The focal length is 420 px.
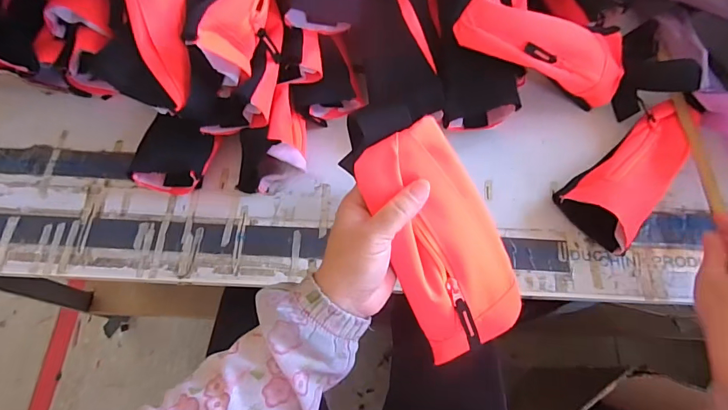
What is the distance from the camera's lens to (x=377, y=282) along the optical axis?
12.80 inches

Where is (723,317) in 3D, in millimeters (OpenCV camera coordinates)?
(313, 98, 368)

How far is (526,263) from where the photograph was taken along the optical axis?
1.653 ft

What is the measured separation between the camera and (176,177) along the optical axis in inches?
21.45

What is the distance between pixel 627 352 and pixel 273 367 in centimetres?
108.1

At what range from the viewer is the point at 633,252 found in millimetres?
501

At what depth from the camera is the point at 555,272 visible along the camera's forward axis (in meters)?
0.499

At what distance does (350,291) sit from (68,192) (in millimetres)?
455

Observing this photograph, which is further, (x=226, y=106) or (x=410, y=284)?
(x=226, y=106)

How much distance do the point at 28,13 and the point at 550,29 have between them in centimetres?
65.5

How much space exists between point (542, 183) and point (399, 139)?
0.300m

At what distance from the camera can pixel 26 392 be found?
114.9cm

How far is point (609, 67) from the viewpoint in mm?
528

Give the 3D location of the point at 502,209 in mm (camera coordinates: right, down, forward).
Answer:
(174, 5, 534)

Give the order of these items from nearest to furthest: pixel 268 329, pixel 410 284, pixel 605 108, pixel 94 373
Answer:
pixel 268 329
pixel 410 284
pixel 605 108
pixel 94 373

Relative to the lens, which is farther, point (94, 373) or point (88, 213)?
point (94, 373)

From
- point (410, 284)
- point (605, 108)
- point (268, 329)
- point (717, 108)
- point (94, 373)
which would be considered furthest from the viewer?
point (94, 373)

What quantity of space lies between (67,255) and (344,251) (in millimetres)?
408

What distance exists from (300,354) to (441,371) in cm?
31.0

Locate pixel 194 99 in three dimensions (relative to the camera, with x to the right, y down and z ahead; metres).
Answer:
(-0.192, -0.120, 0.481)

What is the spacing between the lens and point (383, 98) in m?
0.558

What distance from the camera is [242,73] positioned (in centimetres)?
48.1

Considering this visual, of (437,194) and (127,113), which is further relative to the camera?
(127,113)
